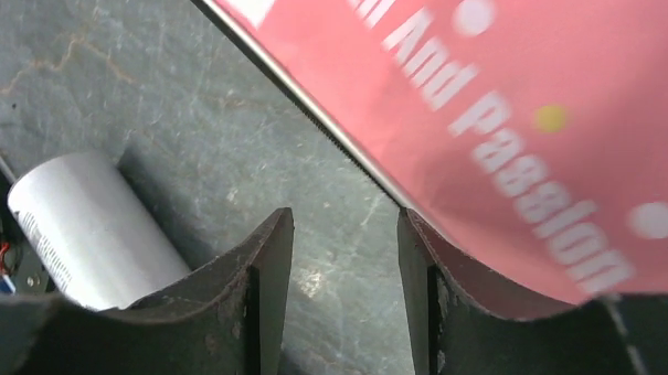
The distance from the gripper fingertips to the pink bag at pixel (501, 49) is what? 76 mm in a straight line.
